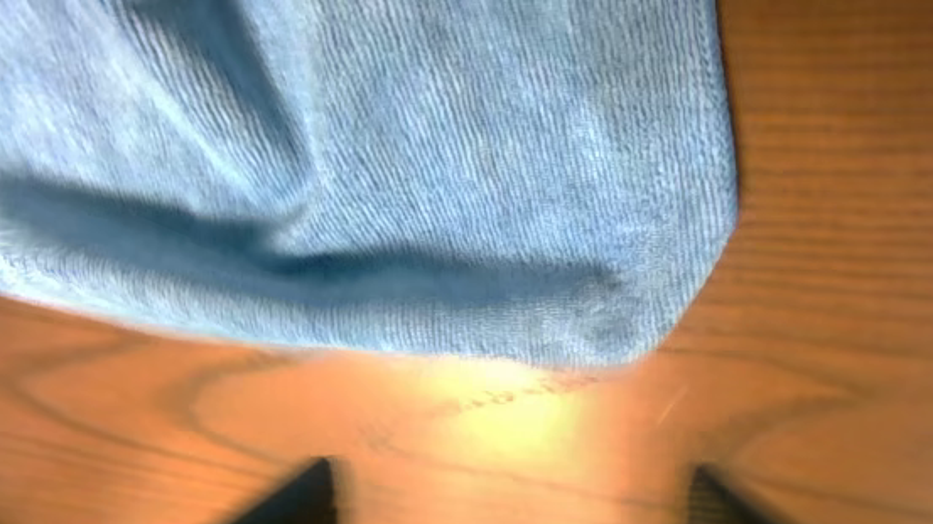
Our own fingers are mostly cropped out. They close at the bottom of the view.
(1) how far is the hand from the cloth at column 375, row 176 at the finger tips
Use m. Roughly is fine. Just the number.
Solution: 0.11
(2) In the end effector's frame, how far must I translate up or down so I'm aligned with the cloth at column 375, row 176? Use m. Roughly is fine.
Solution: 0.04 up
